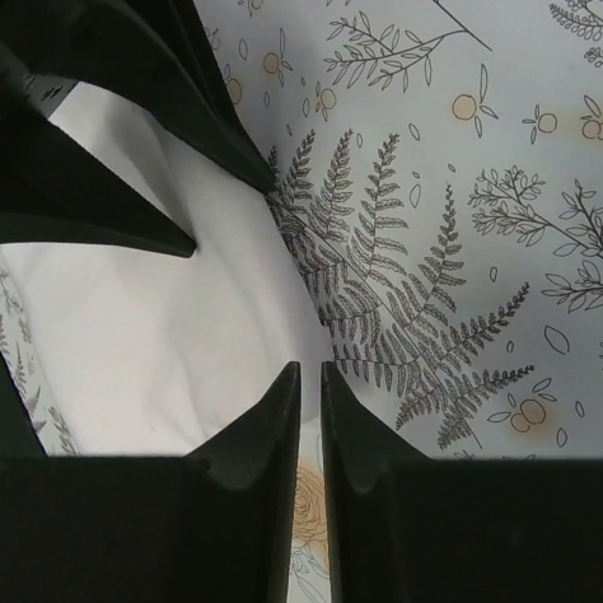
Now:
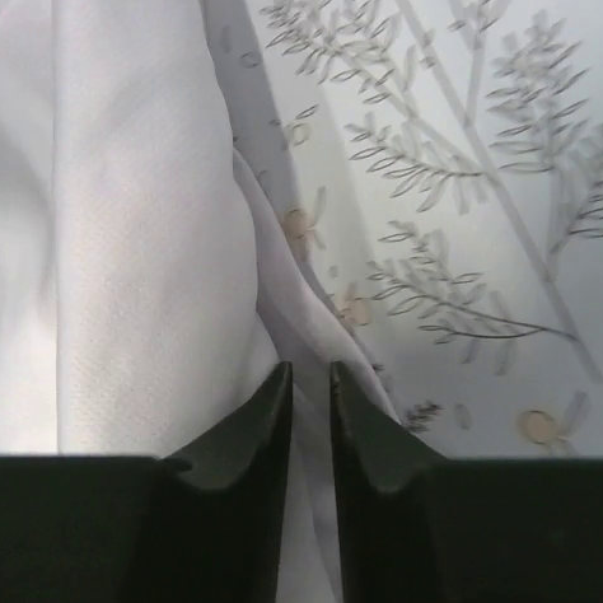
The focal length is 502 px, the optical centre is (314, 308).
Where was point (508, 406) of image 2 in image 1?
[440, 104]
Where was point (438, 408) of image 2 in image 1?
[397, 136]
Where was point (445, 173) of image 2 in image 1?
out of view
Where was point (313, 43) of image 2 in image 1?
out of view
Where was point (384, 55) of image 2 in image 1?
out of view
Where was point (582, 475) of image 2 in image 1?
on the gripper
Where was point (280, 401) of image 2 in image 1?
on the gripper
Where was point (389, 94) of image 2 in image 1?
out of view
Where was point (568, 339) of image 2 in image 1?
[461, 32]
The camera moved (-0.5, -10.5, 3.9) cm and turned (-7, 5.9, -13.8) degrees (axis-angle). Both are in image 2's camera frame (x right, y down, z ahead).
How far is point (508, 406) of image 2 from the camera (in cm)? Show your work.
Same point in image 1: (440, 104)
Lens distortion: small
Without the rotation = (440, 104) rotated by (7, -5.9, 13.8) degrees = (445, 67)
Disparity in y = 67 - 406 = -339 px
Pixels from centre = 67 - 308 = -241 px
Depth = (focal length × move down - pixels from centre × move ahead) / disparity = (502 × (-10.5) - (-241) × 3.9) / (-339) = (-5271 - (-939.9)) / (-339) = -4331.1 / (-339) = 12.8 cm
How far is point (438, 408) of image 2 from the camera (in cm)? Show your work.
Same point in image 1: (397, 136)
Lens distortion: small
Without the rotation = (397, 136) rotated by (7, -5.9, 13.8) degrees = (395, 88)
Disparity in y = 88 - 408 = -320 px
Pixels from centre = 88 - 308 = -220 px
Depth = (focal length × move down - pixels from centre × move ahead) / disparity = (502 × (-10.5) - (-220) × 3.9) / (-320) = (-5271 - (-858)) / (-320) = -4413 / (-320) = 13.8 cm
